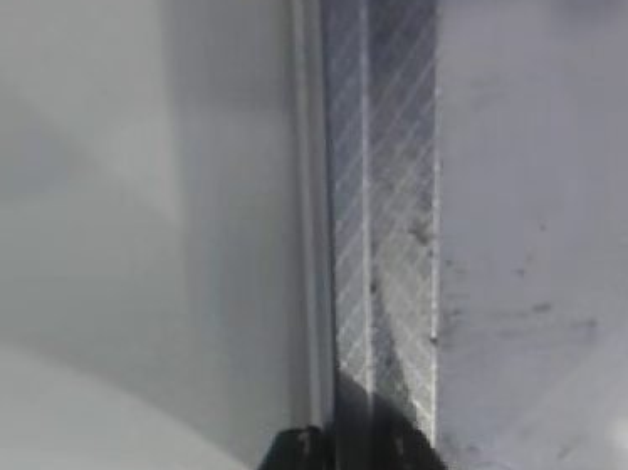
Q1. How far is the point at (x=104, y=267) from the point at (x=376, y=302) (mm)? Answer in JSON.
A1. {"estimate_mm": 35}

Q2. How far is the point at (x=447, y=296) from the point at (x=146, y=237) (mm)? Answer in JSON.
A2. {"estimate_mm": 40}

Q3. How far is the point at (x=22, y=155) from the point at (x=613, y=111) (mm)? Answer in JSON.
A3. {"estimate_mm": 74}

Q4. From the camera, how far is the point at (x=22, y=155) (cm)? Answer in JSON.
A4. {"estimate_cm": 9.7}

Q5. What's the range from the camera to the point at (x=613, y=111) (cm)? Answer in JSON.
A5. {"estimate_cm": 10.9}

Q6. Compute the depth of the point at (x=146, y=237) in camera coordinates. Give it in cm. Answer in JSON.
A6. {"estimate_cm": 10.3}

